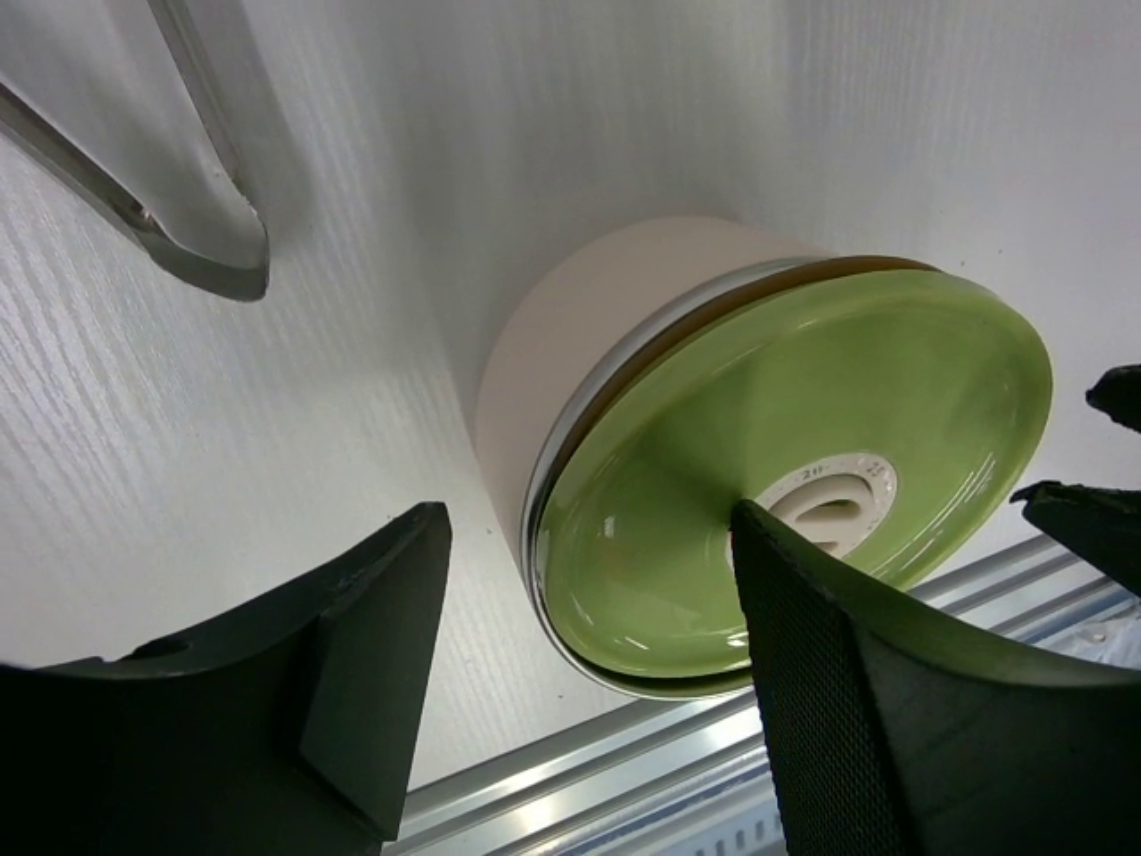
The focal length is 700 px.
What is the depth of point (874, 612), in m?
0.086
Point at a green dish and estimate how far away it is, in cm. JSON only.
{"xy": [910, 366], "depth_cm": 13.3}
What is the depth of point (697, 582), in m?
0.154
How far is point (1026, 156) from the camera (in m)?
0.222
